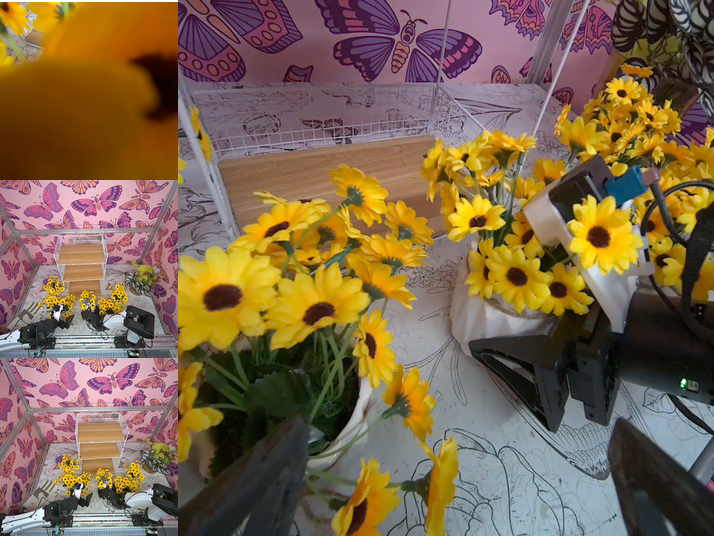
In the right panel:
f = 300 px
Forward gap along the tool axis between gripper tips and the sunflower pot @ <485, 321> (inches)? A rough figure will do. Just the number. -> 4
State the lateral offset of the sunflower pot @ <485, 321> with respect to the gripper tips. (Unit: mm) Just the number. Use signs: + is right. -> 18
